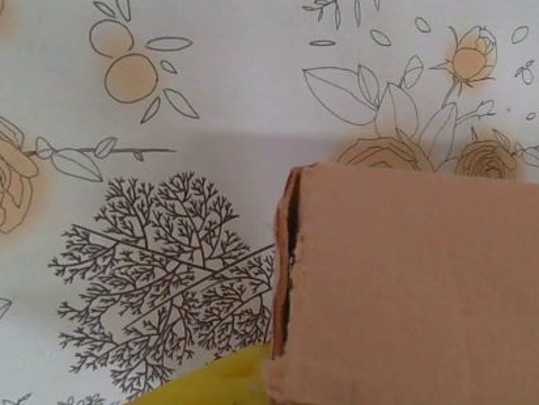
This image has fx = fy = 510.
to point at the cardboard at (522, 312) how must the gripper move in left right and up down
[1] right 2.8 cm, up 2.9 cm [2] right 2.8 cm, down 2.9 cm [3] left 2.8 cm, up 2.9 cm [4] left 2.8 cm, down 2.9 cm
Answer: [1] right 2.8 cm, up 2.9 cm
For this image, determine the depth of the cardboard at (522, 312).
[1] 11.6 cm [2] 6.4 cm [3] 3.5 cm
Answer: [2] 6.4 cm
